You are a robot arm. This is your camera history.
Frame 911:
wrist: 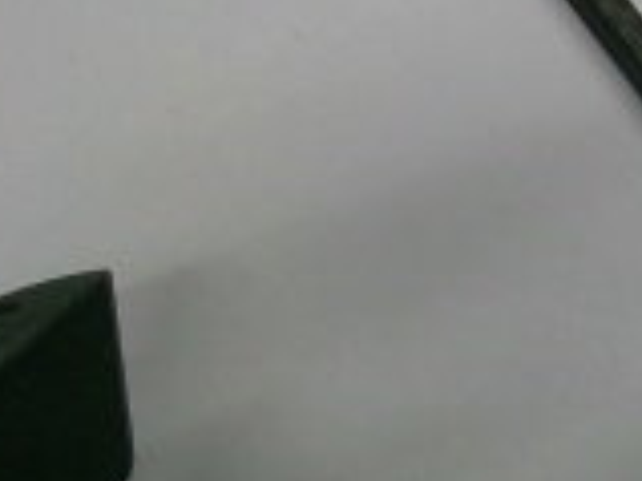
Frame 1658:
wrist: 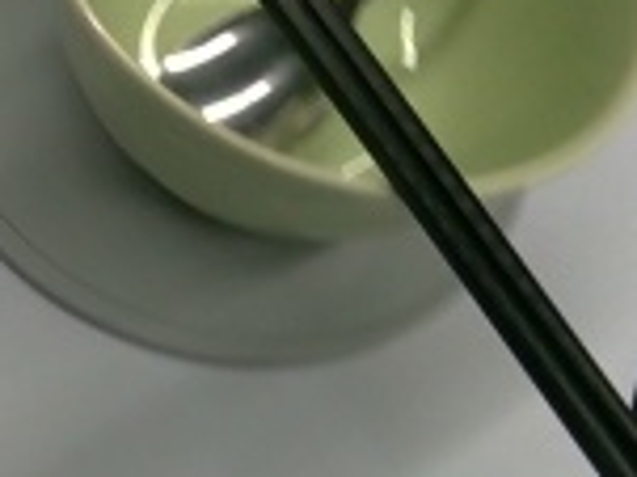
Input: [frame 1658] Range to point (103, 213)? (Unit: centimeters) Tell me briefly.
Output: 20.2 centimetres from the camera.
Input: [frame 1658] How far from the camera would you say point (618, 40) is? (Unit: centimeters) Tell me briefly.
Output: The camera is 19.4 centimetres from point (618, 40).
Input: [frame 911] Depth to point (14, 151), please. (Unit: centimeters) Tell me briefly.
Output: It's about 12.8 centimetres away.
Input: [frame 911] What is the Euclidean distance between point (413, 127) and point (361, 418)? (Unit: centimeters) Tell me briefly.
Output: About 4.2 centimetres apart.
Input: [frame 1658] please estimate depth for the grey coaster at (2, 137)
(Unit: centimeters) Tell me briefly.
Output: Depth: 20.1 centimetres.
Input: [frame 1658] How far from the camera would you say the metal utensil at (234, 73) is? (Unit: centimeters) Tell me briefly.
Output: About 19.5 centimetres.
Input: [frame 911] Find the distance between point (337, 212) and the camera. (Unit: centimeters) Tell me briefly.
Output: Estimated at 12.2 centimetres.
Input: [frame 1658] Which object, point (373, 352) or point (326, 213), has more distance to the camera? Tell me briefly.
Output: Point (373, 352), I'd say.
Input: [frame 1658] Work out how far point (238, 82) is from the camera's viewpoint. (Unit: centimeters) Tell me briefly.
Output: About 19.4 centimetres from the camera.
